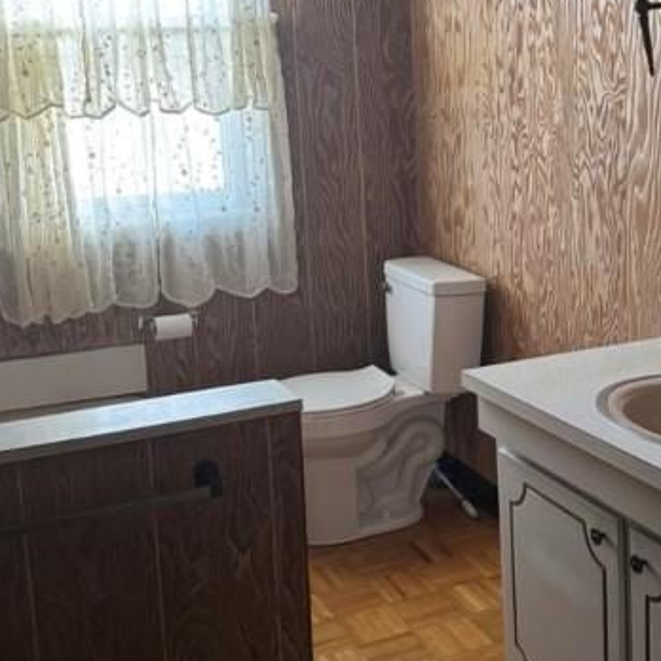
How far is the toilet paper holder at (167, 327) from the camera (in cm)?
339.8
